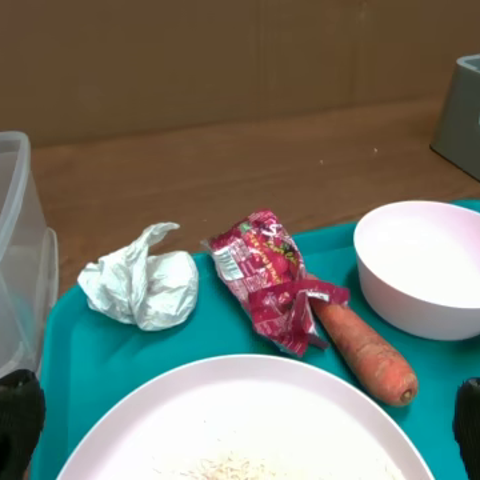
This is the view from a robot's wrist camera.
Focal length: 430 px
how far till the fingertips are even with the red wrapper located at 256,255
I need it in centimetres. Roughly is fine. roughly 22 centimetres
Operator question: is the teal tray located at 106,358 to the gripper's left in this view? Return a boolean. true
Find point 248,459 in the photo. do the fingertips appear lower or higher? higher
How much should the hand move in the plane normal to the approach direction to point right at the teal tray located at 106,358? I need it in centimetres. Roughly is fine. 10 centimetres left, then 13 centimetres down
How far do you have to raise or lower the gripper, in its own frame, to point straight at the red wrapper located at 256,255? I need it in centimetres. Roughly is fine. 8 centimetres down
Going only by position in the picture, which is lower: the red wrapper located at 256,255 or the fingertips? the fingertips
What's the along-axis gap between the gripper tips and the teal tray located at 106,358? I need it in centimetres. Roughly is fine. roughly 16 centimetres
